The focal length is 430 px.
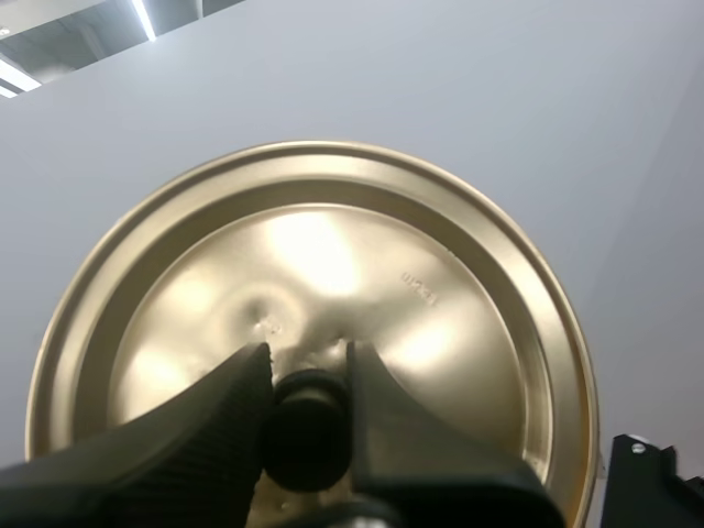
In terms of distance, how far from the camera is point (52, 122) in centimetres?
33.3

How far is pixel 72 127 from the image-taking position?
0.338 m

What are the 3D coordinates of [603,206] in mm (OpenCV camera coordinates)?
(276, -64, 482)

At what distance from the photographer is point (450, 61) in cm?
40.4

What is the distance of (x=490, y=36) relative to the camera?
41.2cm

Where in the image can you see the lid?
(440, 276)

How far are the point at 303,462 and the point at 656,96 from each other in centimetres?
56.1

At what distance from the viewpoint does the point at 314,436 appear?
11.3 centimetres

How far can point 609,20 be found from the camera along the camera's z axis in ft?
1.462

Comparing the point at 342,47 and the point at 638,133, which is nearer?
the point at 342,47

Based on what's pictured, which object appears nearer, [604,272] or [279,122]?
[279,122]

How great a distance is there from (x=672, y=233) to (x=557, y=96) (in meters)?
0.239

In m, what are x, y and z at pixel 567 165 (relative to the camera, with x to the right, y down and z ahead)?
(0.223, -0.105, 0.458)

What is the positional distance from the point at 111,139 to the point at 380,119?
0.229 m

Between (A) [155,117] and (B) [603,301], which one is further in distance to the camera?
(B) [603,301]

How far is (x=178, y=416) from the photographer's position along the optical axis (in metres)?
0.080

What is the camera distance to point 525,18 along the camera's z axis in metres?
0.419

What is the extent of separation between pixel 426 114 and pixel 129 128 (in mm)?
261
